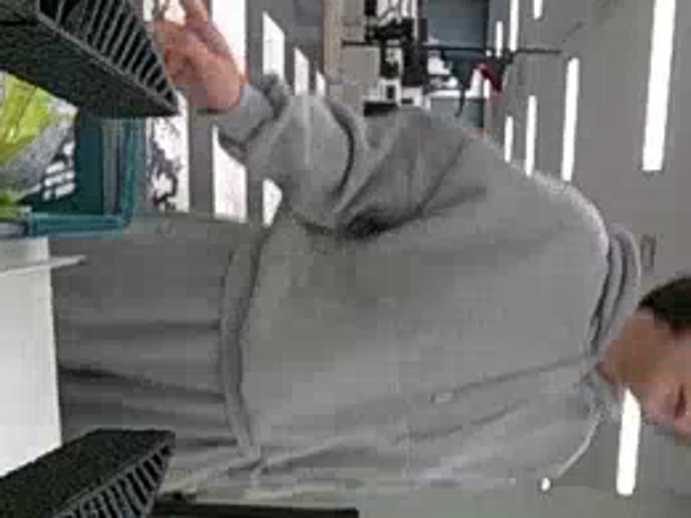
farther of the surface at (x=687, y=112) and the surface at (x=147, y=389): surface at (x=687, y=112)
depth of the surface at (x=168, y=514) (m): 2.418
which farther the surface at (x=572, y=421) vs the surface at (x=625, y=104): surface at (x=625, y=104)
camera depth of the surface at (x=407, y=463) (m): 0.707
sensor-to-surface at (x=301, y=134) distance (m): 0.656
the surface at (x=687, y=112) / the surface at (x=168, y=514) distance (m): 3.545
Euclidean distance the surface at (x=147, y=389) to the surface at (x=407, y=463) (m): 0.336
